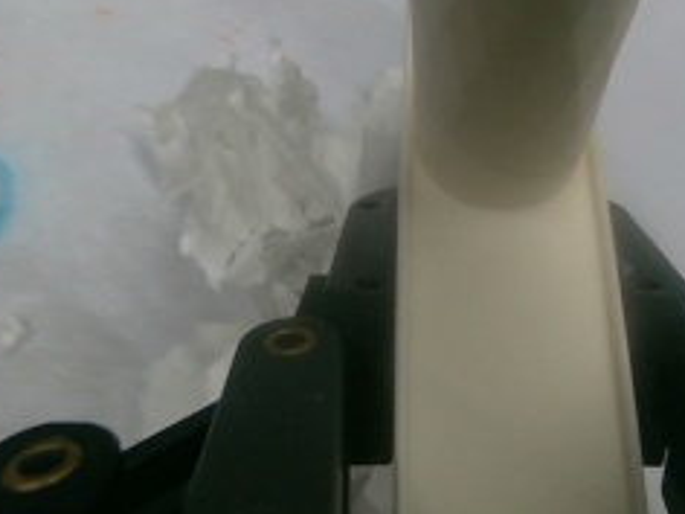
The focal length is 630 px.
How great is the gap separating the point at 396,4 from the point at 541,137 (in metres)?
0.149

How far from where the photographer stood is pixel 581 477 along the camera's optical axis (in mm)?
67

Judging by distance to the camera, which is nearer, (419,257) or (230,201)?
(419,257)

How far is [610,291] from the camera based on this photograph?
0.254 feet

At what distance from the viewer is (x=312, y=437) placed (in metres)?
0.061

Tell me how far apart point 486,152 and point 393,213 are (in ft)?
0.071

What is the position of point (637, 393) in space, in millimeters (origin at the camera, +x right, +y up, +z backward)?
(37, -17, -75)

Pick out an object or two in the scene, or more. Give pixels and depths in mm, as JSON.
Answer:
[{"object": "cream brush handle", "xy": [515, 355], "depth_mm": 75}]

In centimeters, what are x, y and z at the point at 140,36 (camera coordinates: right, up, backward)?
(-6.0, 6.6, -19.5)

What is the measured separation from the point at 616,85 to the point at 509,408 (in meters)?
0.169

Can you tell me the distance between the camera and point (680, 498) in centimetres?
6.9

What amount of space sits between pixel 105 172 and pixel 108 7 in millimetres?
60

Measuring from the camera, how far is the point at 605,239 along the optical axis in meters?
0.081

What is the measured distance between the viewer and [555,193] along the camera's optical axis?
0.283 ft

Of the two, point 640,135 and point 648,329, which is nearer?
point 648,329

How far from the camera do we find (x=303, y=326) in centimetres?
7.8

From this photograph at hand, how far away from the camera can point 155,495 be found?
7.0 cm

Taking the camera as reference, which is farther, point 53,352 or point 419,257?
point 53,352
